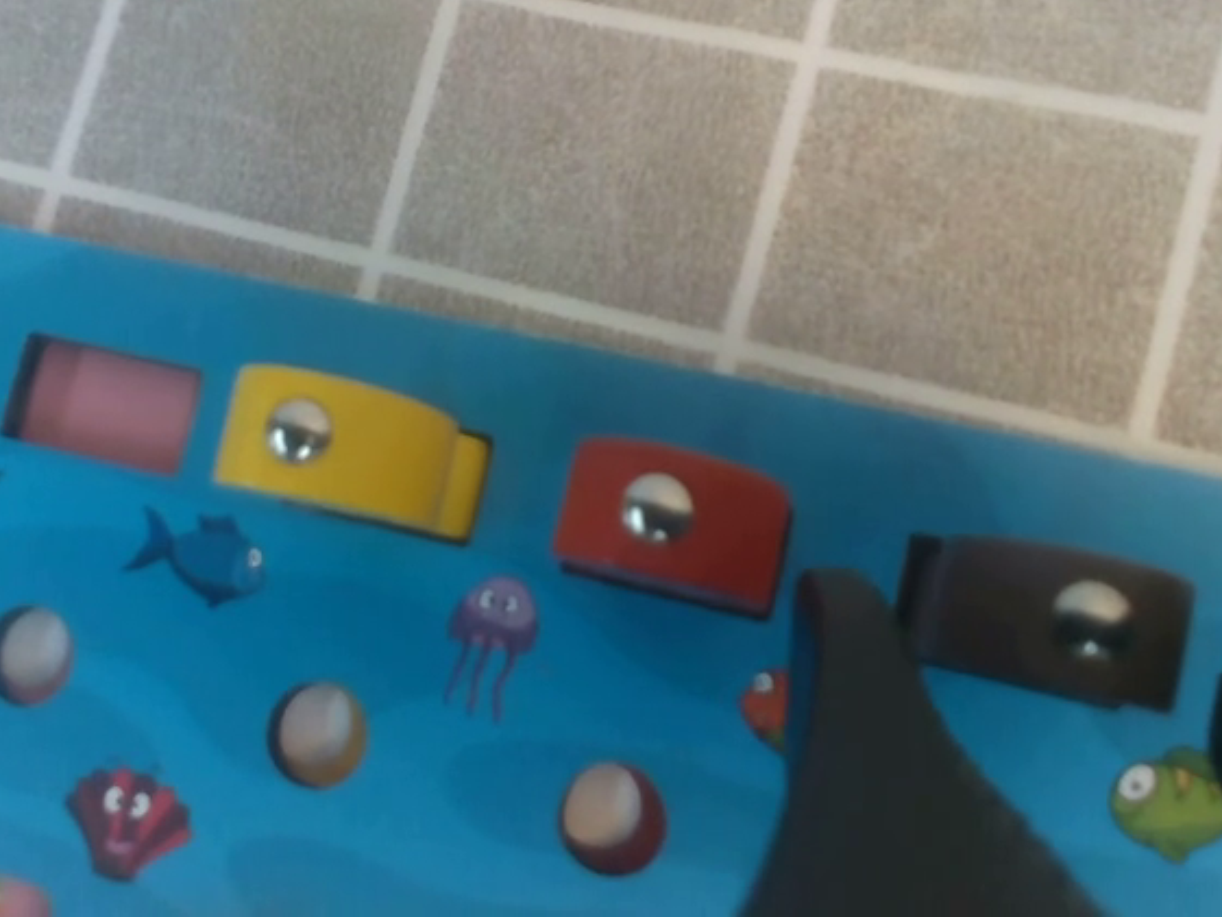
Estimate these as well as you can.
Length of the dark fish peg at (1077, 624) in m?
Answer:
0.03
Where along the depth axis is the dark fish peg at (1077, 624), counting from the camera in m?
Answer:
0.13
I'd like the distance from the camera to the board. (Unit: m)
Answer:
0.15
